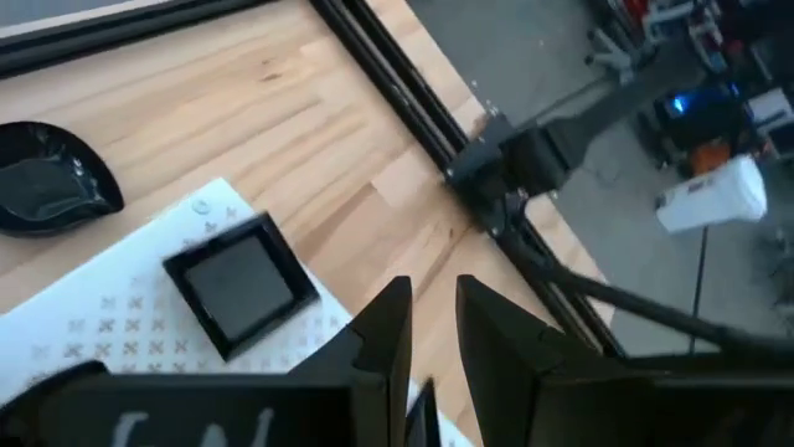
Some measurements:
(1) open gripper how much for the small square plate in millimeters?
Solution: 64
